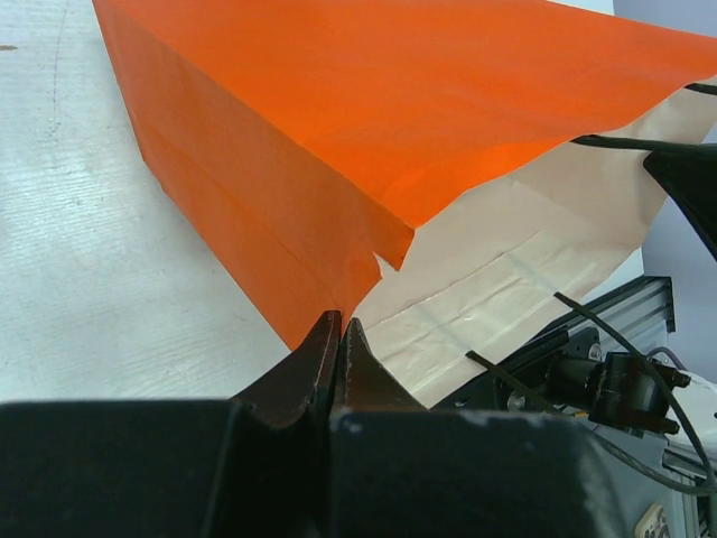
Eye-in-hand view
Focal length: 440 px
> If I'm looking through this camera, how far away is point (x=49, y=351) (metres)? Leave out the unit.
0.293
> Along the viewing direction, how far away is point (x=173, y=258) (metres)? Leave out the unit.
0.331
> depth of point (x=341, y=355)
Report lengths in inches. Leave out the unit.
4.1
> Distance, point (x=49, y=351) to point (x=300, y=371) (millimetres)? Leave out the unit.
281
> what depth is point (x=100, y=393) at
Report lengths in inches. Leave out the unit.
12.2
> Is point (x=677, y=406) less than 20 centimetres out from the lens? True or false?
False
